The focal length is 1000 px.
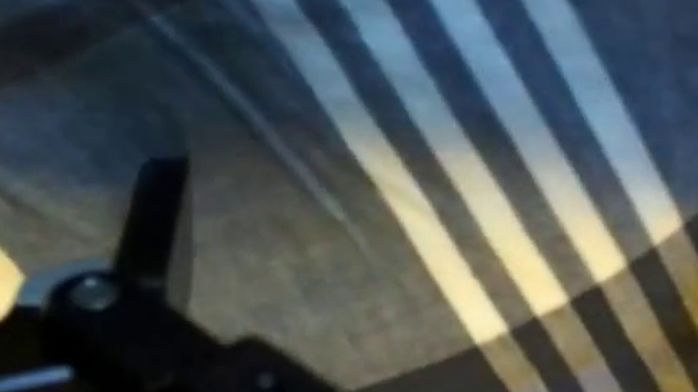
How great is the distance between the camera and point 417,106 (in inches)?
5.57

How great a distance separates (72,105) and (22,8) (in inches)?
0.63

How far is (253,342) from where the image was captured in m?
0.10

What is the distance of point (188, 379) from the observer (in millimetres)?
94

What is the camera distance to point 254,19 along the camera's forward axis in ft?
0.45

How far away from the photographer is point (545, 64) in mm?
138

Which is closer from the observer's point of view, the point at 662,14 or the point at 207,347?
the point at 207,347

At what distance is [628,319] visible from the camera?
0.526ft

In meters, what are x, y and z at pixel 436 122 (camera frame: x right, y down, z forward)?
(0.012, -0.011, 0.143)

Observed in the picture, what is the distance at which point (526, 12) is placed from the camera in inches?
5.31

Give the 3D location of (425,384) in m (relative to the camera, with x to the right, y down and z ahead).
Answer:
(0.012, 0.030, 0.166)

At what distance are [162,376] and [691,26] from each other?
8.6cm

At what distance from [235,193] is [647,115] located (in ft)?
0.20

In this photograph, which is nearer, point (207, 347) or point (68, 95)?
point (207, 347)

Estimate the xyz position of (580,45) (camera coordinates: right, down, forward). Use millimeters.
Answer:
(31, -21, 137)

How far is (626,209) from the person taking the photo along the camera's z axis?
0.15 m

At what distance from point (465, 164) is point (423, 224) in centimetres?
1.2

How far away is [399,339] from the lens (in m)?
0.16

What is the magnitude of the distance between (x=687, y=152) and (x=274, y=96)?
59 mm

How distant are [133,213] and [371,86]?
3.8 centimetres
